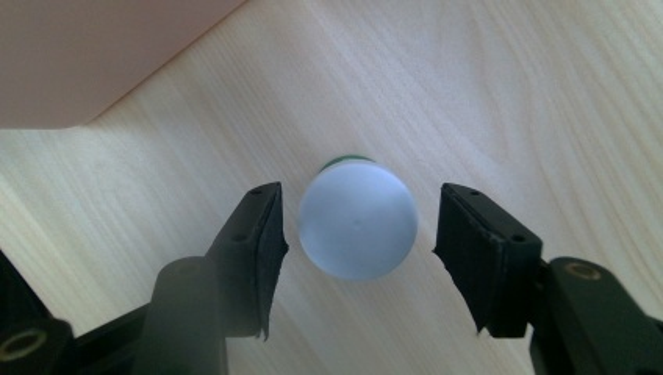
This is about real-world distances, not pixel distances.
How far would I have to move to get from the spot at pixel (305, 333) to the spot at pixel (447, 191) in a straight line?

12.3 centimetres

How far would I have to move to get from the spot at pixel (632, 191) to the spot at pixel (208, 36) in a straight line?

21.0 centimetres

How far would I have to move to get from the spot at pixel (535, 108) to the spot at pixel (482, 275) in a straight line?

11.6 centimetres

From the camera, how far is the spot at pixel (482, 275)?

7.3 centimetres

